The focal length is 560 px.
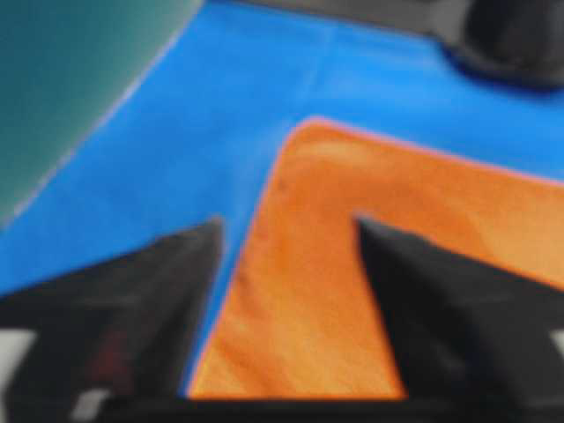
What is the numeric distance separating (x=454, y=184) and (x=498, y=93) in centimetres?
15.0

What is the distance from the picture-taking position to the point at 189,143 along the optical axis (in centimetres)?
48.7

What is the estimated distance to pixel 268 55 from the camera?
0.58 metres

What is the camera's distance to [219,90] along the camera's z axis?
0.54m

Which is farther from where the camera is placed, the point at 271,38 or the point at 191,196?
the point at 271,38

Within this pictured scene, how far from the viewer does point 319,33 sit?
0.62m

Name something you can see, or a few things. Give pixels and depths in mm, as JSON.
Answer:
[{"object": "towel", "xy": [304, 300], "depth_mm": 379}]

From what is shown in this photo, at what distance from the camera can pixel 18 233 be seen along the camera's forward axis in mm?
413

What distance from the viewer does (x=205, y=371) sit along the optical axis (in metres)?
0.34

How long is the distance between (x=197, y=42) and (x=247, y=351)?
370mm

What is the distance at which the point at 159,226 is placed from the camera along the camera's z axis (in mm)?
421

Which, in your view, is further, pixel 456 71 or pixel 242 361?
pixel 456 71

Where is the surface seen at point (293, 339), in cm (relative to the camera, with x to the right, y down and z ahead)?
(1.3, 8.4, 35.8)

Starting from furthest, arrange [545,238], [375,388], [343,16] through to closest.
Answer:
[343,16], [545,238], [375,388]

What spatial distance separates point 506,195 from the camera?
456 millimetres

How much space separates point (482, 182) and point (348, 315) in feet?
0.59

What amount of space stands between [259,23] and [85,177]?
288 mm

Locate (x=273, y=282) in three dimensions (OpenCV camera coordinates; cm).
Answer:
(0.1, 5.1, 38.7)
